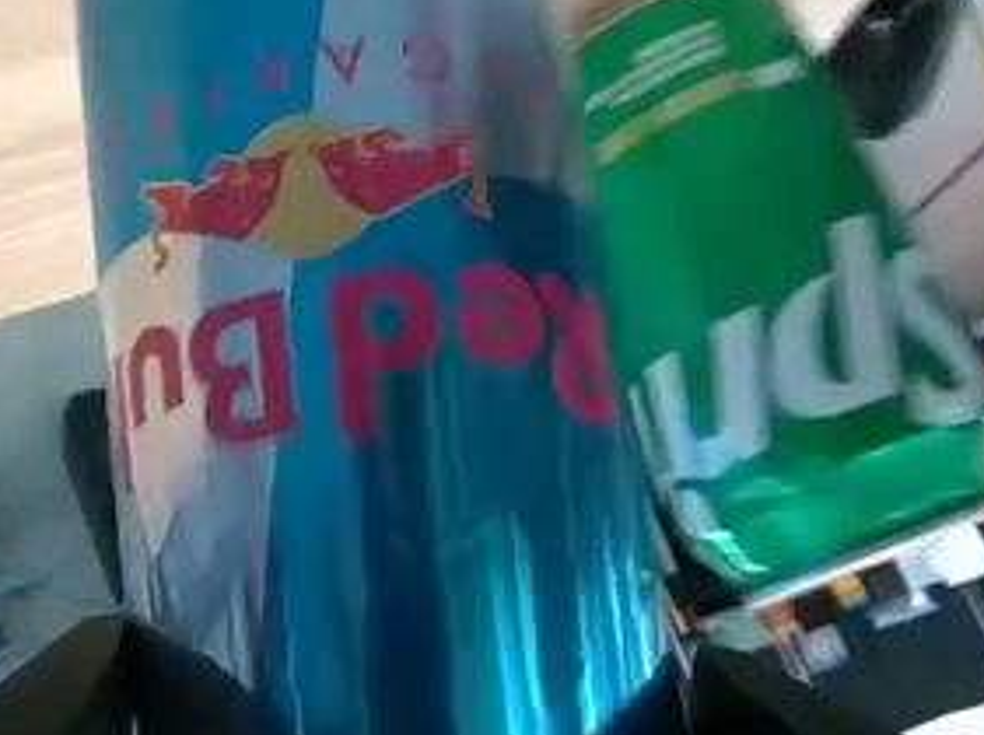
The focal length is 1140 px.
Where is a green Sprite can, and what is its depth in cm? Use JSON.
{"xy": [782, 267], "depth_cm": 20.9}
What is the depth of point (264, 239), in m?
0.097
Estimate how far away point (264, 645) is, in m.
0.093
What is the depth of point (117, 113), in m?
0.107
